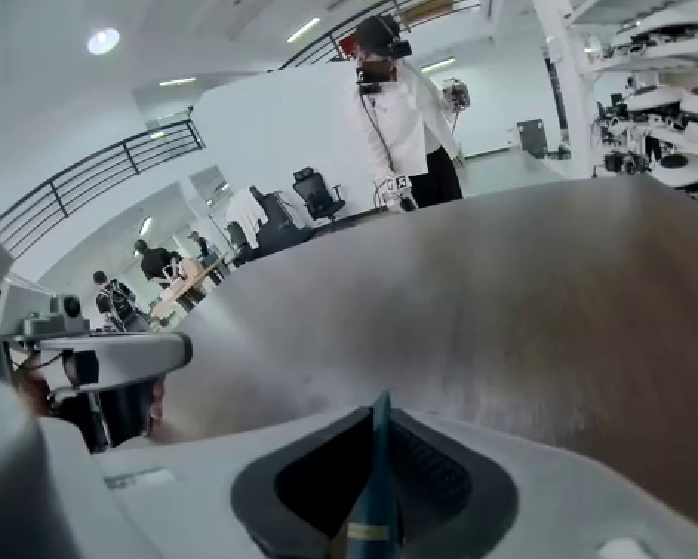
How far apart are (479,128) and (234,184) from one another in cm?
517.8

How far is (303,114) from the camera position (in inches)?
118.92

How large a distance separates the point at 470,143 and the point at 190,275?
537.9cm

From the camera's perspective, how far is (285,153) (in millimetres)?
3501

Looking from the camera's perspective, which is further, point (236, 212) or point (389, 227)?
point (236, 212)

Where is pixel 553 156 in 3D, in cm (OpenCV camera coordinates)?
(409.7, -269.3, 317.9)

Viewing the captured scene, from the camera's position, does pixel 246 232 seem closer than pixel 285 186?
Yes

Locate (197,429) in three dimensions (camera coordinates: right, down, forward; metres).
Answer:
(-0.173, 0.159, 0.196)

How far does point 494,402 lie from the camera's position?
0.097 meters

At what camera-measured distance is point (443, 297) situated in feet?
0.625

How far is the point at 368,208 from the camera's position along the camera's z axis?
3.584 metres

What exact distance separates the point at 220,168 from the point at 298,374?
5335 millimetres

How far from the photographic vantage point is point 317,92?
275.4 centimetres

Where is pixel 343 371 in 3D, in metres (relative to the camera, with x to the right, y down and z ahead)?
(-0.006, 0.076, 0.176)

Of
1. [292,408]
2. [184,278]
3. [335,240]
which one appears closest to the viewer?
[292,408]

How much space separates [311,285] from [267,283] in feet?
0.557

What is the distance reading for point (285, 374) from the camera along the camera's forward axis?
8.14 inches

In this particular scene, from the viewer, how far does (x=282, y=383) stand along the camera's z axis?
0.198 metres

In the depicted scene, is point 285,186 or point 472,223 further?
point 285,186

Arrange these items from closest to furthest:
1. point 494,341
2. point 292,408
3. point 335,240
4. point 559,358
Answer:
point 559,358
point 494,341
point 292,408
point 335,240

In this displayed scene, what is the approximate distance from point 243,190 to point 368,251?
2.118m

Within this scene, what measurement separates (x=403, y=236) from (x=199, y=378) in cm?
38.2

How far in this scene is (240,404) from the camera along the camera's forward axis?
0.655ft
